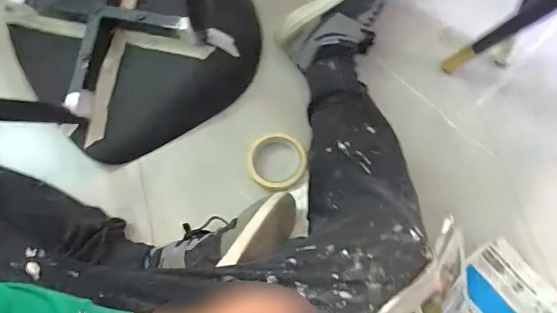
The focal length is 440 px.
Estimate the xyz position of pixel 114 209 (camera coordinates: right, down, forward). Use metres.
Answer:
(-0.268, 0.087, 0.713)

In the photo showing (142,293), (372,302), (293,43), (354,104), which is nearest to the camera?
(372,302)

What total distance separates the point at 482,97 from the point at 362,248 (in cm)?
45.6

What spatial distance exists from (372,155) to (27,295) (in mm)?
439

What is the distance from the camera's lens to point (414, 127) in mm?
808

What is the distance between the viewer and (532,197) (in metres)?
0.817

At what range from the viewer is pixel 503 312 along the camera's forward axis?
0.658 m

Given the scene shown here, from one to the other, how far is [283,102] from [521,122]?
1.417 feet

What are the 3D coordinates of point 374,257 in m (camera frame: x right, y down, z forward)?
(0.103, 0.109, 0.471)

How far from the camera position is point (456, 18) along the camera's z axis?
101.4 cm

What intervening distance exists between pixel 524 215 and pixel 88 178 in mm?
787

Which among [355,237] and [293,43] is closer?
[355,237]

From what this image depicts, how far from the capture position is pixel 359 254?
1.594 ft

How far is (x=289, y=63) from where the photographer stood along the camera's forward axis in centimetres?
76.0

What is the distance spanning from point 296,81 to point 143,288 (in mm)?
418

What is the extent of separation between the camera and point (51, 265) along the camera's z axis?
53.1cm

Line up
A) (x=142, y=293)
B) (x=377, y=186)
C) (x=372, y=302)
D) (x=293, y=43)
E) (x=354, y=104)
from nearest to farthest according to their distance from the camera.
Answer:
(x=372, y=302) < (x=142, y=293) < (x=377, y=186) < (x=354, y=104) < (x=293, y=43)

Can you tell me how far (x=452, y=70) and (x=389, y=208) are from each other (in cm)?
37.8

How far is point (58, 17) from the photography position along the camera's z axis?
758 millimetres

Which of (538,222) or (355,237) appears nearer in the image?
(355,237)

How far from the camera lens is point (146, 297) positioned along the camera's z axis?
1.648ft

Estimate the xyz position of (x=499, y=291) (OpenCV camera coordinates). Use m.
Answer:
(0.337, 0.206, 0.665)

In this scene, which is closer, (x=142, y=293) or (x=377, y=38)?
(x=142, y=293)
